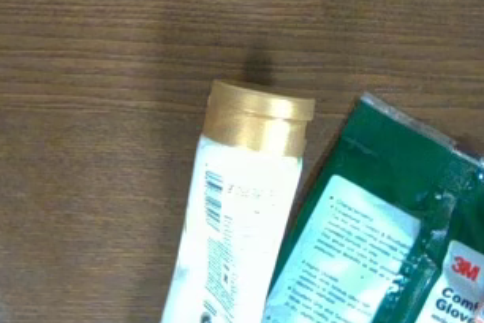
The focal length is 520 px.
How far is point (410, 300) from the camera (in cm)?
25.8
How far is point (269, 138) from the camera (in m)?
0.219
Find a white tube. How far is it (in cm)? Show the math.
Pixel: (249, 162)
Opposite edges: (183, 235), (276, 254)
Span in the image = √((276 − 183)² + (254 − 235)²) = 95 px
Actual span ≈ 4.3 cm
Depth = focal length × actual span ÷ span in the image = 520 × 4.3 ÷ 95 = 23.5 cm
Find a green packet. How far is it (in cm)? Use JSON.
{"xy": [421, 217], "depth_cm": 26.2}
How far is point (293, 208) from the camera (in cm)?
26.8
